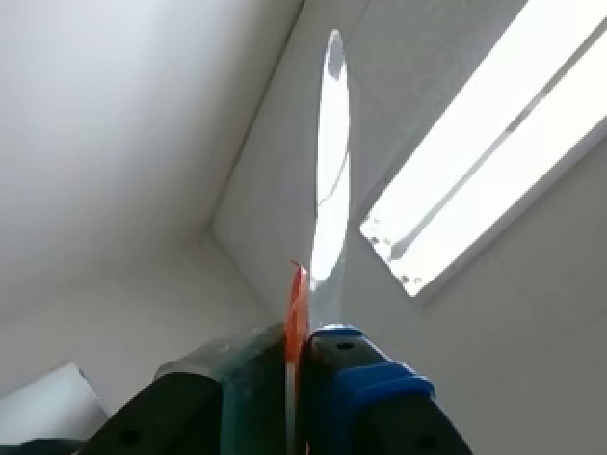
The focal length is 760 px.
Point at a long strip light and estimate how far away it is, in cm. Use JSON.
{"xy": [575, 68], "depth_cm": 124.2}
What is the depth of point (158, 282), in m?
2.570
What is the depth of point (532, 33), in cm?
125.7
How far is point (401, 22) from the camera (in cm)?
146.1
